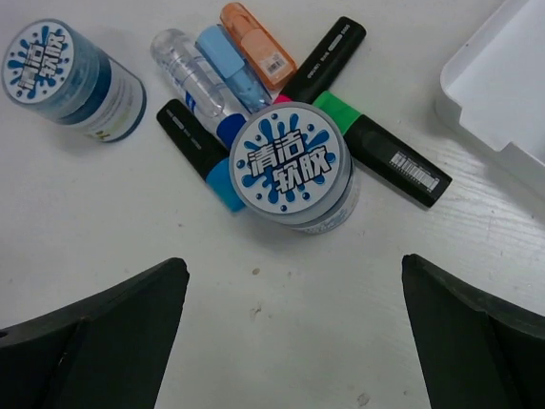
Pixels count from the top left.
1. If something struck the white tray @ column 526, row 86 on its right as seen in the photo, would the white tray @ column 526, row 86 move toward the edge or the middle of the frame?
the middle
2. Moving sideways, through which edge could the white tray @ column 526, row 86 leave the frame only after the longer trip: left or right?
left
